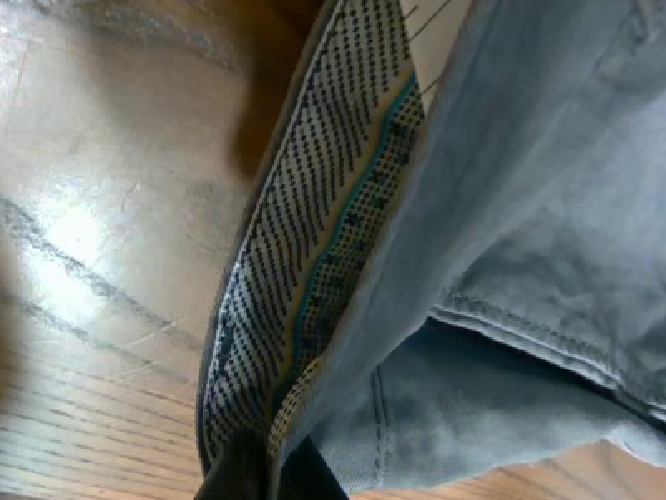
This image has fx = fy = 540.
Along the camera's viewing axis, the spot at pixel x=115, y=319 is 14 cm out.
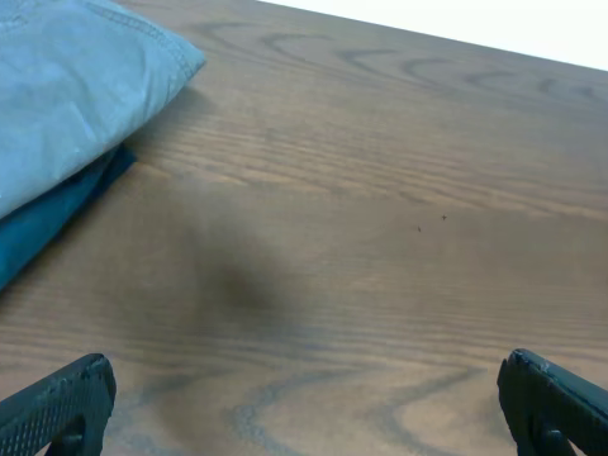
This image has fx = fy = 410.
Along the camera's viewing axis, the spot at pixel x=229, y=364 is 32 cm out.
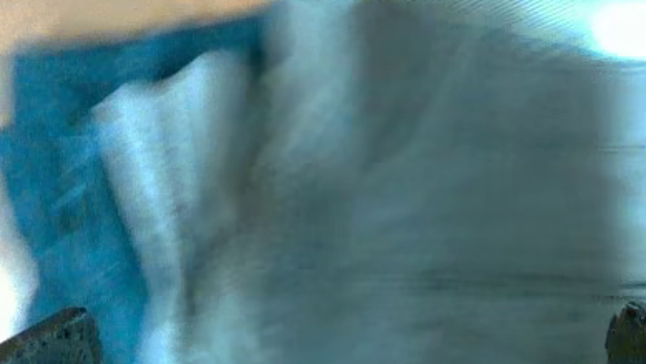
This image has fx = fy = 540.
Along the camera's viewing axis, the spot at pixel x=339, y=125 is 30 cm out.
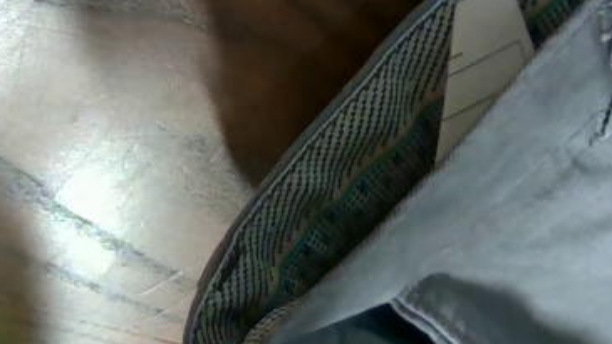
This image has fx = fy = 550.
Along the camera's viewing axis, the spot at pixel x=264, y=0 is 12 cm out.
